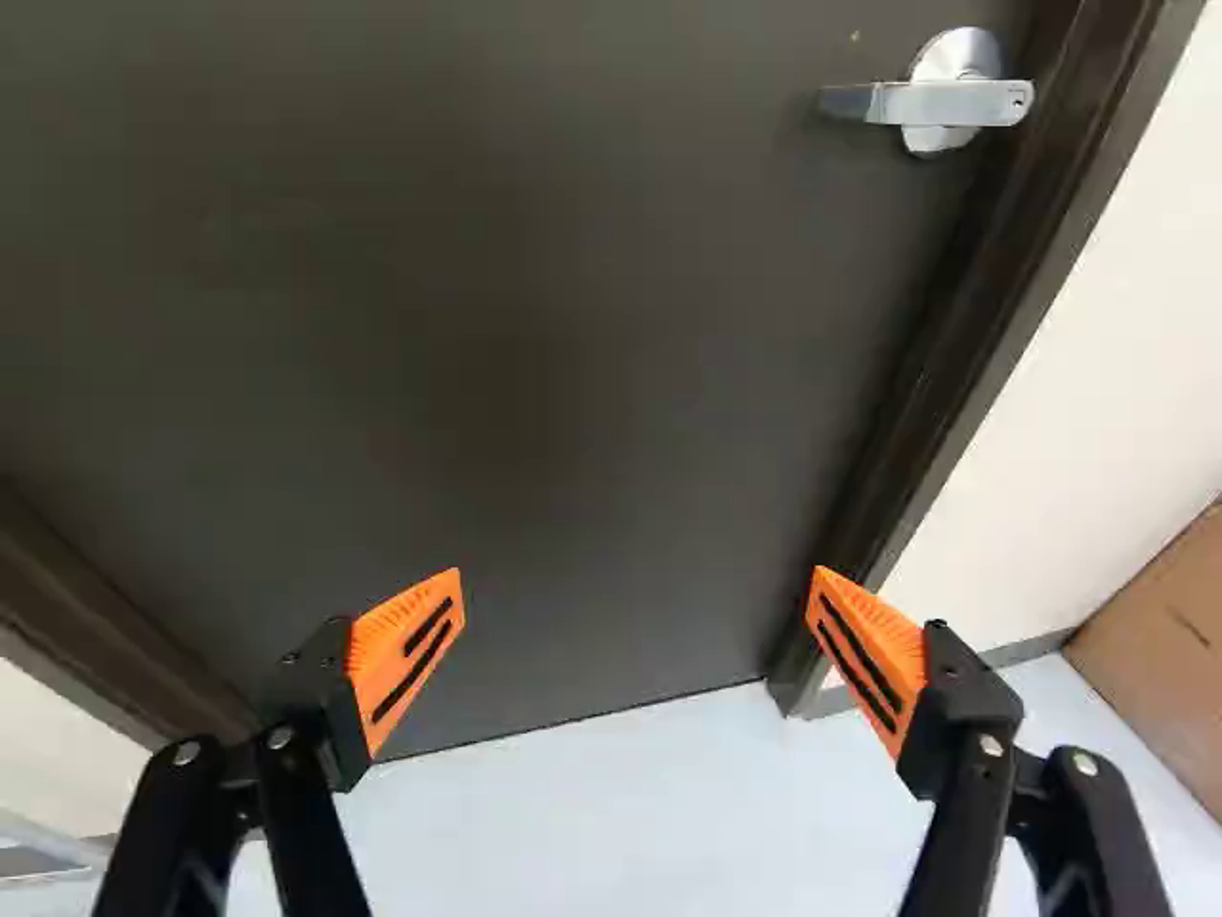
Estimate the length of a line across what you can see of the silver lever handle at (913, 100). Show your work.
Actual size ≈ 14.3 cm
Edge pixels: (819, 98), (1029, 103)
Size in pixels = √((1029 − 819)² + (103 − 98)²) = 210 px
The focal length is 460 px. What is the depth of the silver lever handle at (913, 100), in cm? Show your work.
Depth = focal length × actual size ÷ size in pixels = 460 × 14.3 ÷ 210 = 31.3 cm
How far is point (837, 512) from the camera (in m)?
0.670
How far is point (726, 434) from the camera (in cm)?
53.3
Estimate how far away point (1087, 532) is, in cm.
74.5
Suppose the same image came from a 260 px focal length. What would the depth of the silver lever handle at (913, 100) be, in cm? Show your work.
Depth = focal length × actual size ÷ size in pixels = 260 × 14.3 ÷ 210 = 17.7 cm
